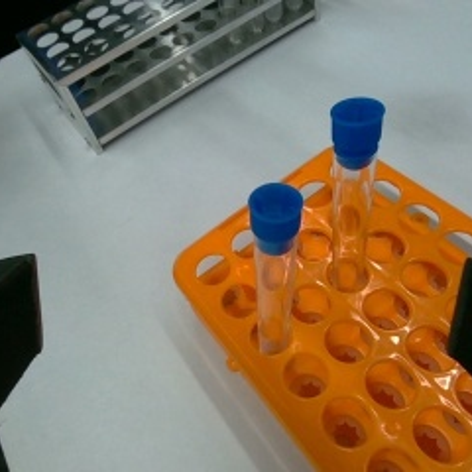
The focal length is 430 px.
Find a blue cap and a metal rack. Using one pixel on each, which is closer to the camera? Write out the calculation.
Blue cap: pixel (274, 201), depth ~ 12.7 cm
Metal rack: pixel (122, 54), depth ~ 33.4 cm
Compare the depths: 12.7 < 33.4
Closer: blue cap
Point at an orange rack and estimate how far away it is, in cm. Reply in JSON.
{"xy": [378, 404], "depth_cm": 16.4}
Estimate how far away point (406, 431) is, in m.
0.15
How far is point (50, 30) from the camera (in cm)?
35.0
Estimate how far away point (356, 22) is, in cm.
38.2
